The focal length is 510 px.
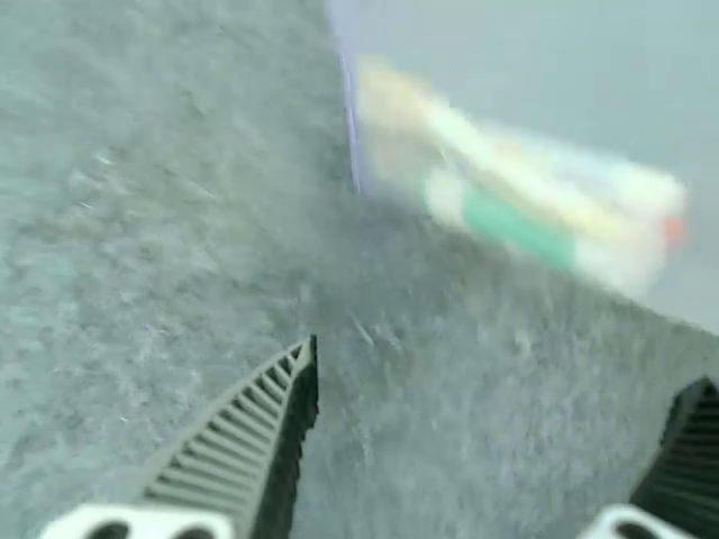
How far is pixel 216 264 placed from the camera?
23.3cm

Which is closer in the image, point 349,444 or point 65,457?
point 65,457

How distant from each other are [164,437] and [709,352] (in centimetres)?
30.3

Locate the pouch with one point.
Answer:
(517,202)

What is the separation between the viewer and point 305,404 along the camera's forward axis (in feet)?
0.37

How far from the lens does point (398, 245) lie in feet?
0.85

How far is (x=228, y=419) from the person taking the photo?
97 millimetres

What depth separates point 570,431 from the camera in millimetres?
266

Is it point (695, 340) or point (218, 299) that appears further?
point (695, 340)

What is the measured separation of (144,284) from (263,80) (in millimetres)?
118

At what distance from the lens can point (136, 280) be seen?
0.22 meters

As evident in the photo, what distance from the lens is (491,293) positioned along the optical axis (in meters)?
0.27

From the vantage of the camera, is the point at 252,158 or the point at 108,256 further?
the point at 252,158

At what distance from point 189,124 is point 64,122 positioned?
53mm

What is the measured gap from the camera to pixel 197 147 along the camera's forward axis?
0.795ft

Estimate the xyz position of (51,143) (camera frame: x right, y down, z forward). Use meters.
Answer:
(-0.135, -0.056, 0.225)

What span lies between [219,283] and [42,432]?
0.297ft

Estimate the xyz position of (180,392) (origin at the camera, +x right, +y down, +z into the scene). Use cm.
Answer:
(-7.6, 5.3, 21.8)
